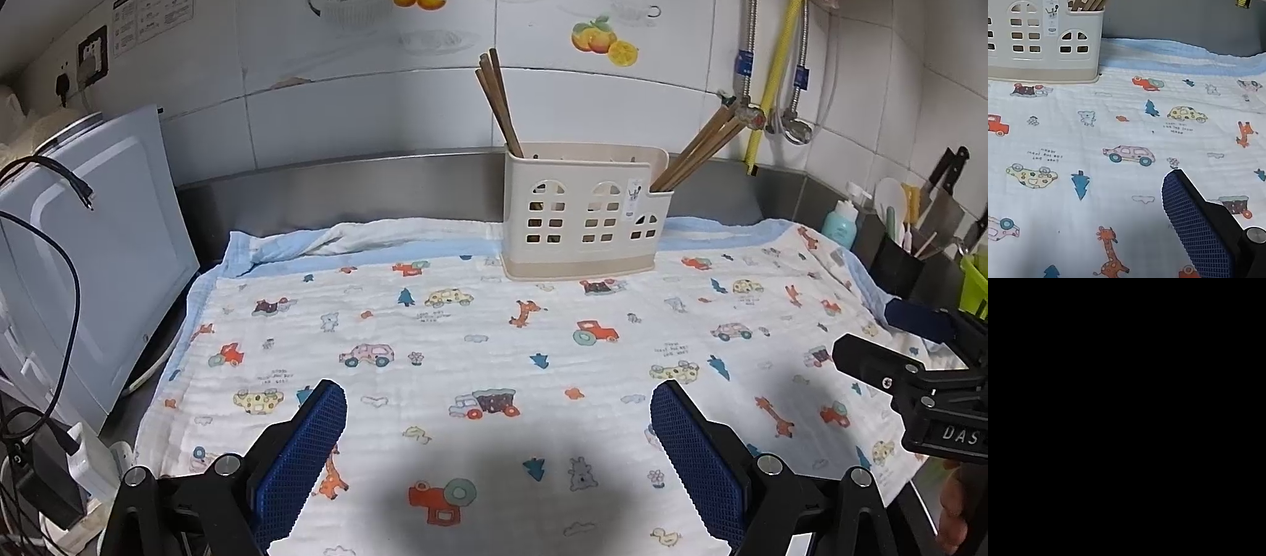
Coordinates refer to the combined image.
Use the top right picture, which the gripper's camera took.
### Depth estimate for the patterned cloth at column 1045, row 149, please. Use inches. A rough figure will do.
13 in

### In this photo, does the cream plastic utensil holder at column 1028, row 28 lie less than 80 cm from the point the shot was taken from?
Yes

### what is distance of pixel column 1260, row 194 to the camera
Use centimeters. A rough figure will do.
32 cm

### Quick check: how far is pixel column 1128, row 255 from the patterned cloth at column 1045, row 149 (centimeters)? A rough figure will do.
14 cm

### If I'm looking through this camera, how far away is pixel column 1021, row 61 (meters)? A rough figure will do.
0.37 m

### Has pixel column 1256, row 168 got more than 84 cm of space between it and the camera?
No

